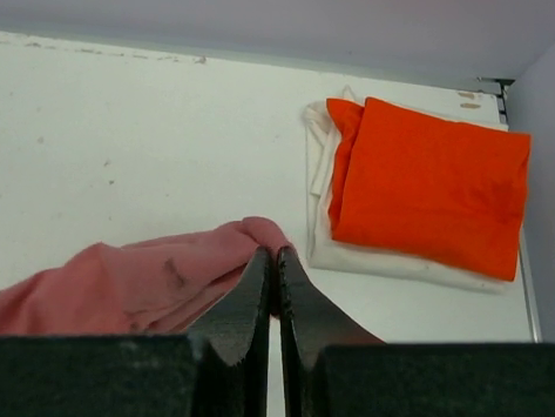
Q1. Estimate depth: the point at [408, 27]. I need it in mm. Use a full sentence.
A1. The estimated depth of the point at [408, 27] from the camera is 620mm.

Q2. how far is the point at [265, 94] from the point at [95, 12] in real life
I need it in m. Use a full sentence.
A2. The distance of the point at [95, 12] from the point at [265, 94] is about 0.257m.

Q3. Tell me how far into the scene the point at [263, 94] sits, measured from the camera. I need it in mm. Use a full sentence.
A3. The point at [263, 94] has a depth from the camera of 643mm.

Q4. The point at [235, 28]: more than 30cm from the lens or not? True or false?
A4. true

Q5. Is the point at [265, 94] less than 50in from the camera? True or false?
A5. true

